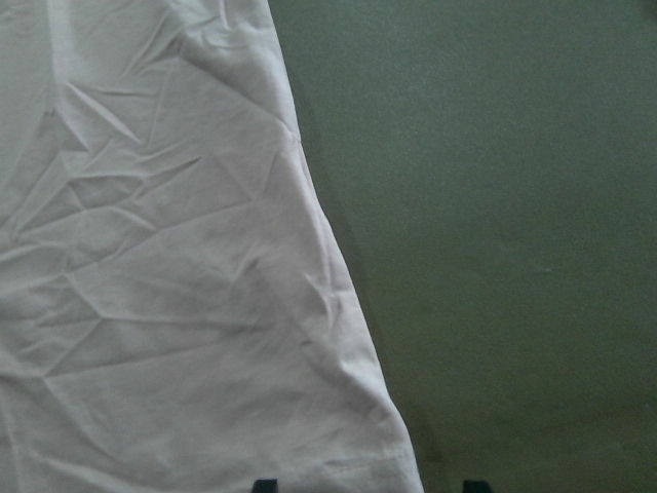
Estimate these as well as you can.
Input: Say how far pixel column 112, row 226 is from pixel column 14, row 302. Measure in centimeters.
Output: 5.1 cm
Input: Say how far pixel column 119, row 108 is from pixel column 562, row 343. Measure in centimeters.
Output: 21.0 cm
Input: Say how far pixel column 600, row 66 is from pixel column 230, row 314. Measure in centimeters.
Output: 17.8 cm
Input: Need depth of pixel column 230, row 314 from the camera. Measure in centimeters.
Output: 18.2 cm
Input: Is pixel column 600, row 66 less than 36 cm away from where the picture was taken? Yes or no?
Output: Yes
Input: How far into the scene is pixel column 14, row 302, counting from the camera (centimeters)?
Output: 19.8 cm
